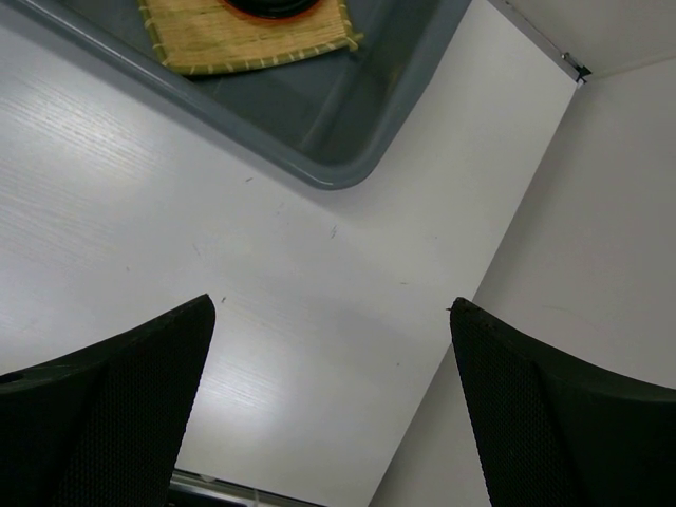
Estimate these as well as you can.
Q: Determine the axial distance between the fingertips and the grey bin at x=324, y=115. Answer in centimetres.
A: approx. 34.8cm
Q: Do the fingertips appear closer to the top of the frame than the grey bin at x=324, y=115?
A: no
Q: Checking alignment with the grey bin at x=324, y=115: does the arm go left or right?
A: left
